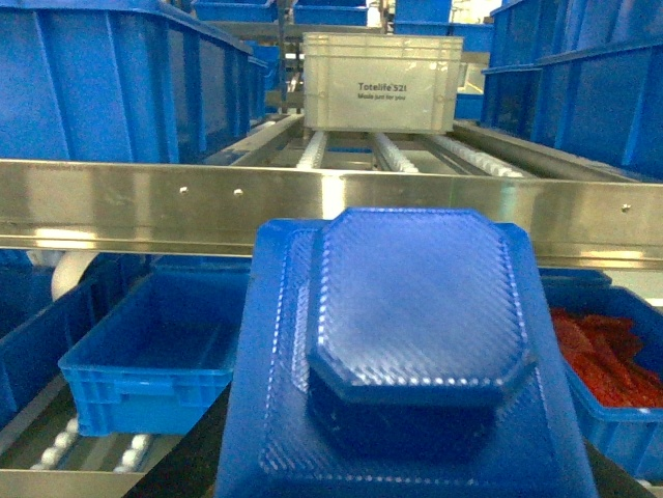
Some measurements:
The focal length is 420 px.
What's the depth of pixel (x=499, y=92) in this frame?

The depth is 1142 millimeters.

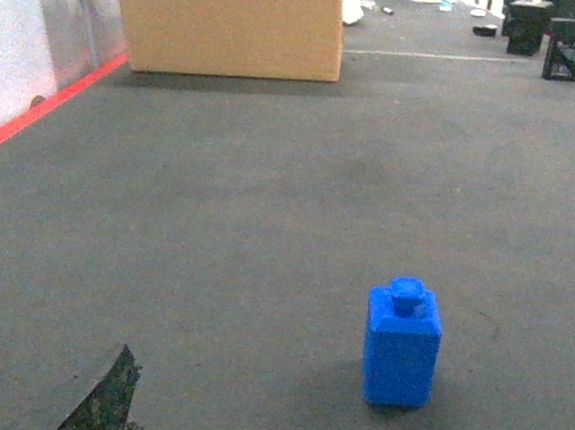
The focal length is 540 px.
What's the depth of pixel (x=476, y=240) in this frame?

The depth is 571 millimeters.

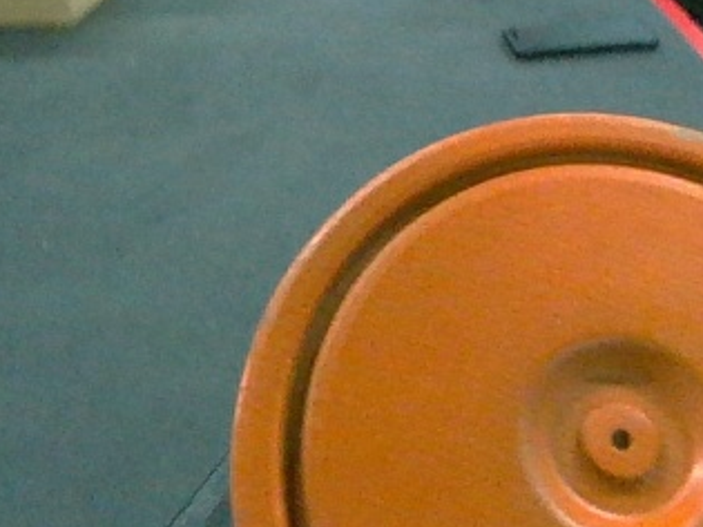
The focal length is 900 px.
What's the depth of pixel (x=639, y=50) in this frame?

The depth is 995 millimeters.

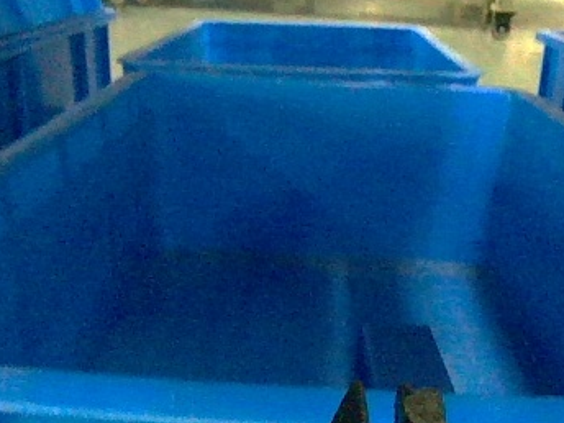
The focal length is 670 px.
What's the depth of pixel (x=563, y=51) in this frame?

The depth is 839 millimeters.

